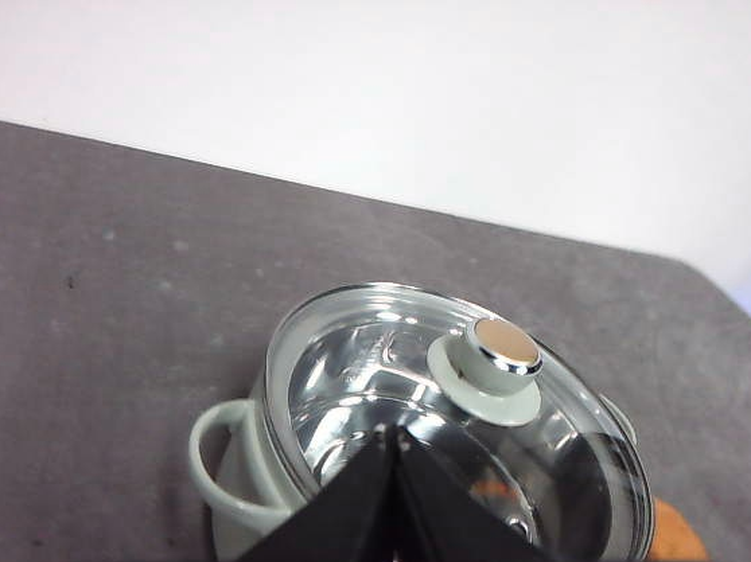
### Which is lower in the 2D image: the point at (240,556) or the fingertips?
In the 2D image, the point at (240,556) appears lower than the fingertips.

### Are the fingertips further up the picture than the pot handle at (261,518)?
Yes.

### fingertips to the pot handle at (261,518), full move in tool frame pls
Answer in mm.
59 mm to the left, 107 mm down and 113 mm forward in the hand's frame.

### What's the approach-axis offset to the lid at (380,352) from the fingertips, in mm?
280 mm more.

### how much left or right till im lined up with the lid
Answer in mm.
That's 8 mm to the left.

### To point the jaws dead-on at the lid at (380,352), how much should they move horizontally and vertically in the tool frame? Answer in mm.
To line the gripper up with the lid at (380,352) in its own frame, it should move 8 mm to the left and 98 mm down.

